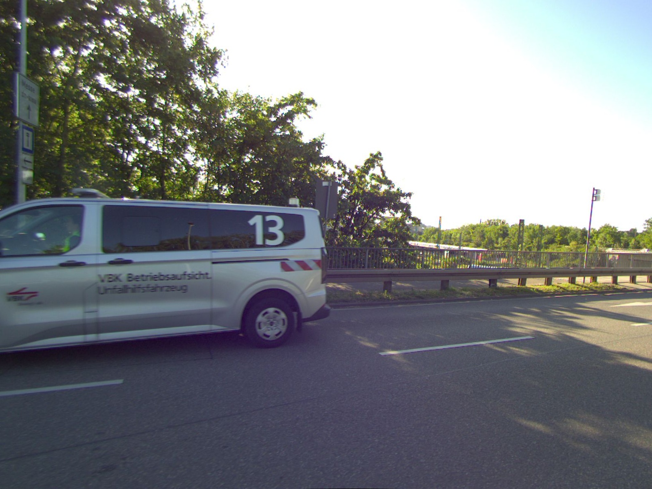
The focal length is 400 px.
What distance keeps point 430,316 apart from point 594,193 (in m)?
10.2

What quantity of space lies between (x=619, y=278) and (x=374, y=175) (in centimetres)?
1122

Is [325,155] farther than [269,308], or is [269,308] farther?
[325,155]

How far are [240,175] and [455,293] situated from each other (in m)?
7.52

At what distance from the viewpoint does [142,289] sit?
503cm

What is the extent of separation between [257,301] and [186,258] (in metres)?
1.07

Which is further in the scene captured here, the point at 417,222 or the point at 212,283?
the point at 417,222

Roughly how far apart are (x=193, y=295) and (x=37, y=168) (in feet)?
27.8

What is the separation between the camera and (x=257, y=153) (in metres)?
12.3

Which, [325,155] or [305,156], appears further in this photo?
[325,155]

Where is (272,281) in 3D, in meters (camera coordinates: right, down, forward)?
(-0.73, 0.49, 5.62)

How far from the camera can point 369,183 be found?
762 inches

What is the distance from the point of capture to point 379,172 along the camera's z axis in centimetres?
1810

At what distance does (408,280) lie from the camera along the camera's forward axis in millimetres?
12927

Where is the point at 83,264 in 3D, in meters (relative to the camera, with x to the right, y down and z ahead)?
(-2.76, 0.22, 4.79)

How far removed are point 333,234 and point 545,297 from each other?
8.06 m

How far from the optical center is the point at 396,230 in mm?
16666

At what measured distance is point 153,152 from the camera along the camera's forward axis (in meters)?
16.3

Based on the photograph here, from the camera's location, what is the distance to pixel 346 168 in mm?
16251

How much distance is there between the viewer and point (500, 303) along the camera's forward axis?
978cm

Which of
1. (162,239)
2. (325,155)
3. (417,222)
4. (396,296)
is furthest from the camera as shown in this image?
(417,222)

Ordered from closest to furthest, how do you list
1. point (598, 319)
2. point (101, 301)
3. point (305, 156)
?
point (101, 301) → point (598, 319) → point (305, 156)

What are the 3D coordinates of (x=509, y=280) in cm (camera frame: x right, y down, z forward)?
(659, 124, 1395)
